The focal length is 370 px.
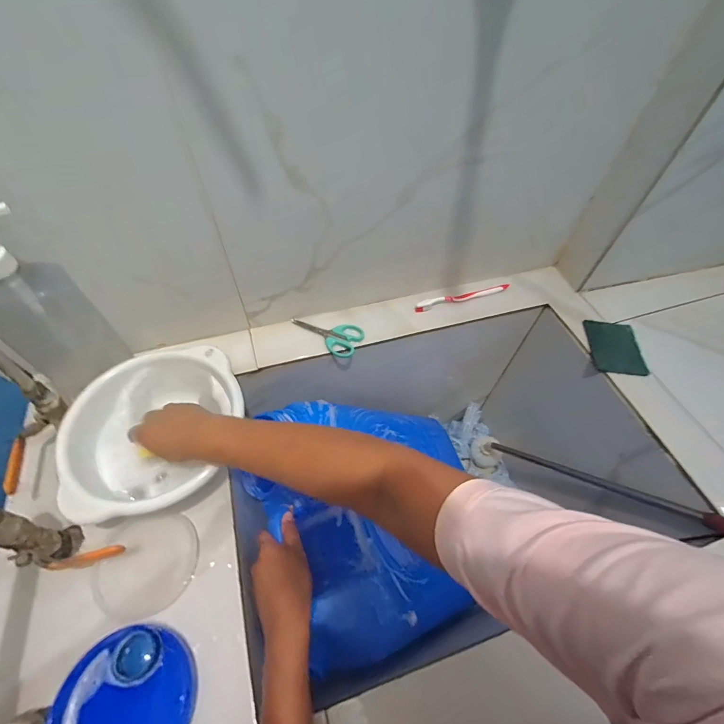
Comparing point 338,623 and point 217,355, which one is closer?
point 338,623

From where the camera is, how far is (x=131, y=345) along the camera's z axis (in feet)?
1.89

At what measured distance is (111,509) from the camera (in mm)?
393

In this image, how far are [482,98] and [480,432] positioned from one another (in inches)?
29.77

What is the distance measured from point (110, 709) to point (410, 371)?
771mm

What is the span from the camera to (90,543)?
439 millimetres

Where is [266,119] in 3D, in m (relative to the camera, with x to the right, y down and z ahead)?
(-0.103, -0.265, 0.396)

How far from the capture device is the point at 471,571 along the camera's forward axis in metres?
0.23

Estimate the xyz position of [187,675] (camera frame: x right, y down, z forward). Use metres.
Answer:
(-0.177, 0.318, 0.381)

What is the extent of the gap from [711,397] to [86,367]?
113.3 centimetres

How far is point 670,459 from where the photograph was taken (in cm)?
55.2

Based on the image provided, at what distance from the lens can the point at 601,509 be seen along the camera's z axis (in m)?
0.68

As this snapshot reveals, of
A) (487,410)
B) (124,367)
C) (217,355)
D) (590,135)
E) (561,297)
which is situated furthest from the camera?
(487,410)

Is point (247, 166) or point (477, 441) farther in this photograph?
point (477, 441)

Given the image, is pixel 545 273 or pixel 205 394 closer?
pixel 205 394

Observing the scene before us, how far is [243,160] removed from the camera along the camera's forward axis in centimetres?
41.3

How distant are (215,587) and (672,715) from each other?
0.41m

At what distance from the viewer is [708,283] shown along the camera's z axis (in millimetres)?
963

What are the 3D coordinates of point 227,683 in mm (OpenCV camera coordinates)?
(-136, 324, 379)

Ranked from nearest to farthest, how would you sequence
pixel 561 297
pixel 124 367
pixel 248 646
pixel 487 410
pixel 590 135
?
1. pixel 248 646
2. pixel 124 367
3. pixel 590 135
4. pixel 561 297
5. pixel 487 410

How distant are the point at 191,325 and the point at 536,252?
0.67 metres

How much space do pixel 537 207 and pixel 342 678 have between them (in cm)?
76.8

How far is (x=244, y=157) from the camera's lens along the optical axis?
411 mm
